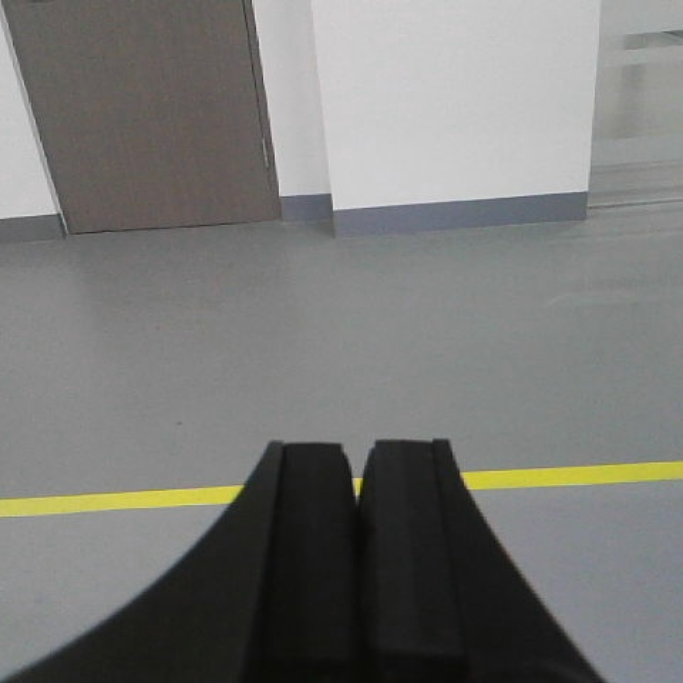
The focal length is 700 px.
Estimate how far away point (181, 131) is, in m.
2.75
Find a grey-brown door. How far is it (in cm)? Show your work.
Location: (150, 115)
Opposite edges: (34, 118), (264, 101)
Size in pixels = √((264 - 34)² + (118 - 101)²) = 231 px
Physical size ≈ 89.4 cm
Depth = focal length × physical size / size in pixels = 700 × 89.4 / 231 = 270.9 cm
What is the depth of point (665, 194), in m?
2.68
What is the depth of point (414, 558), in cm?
8.7
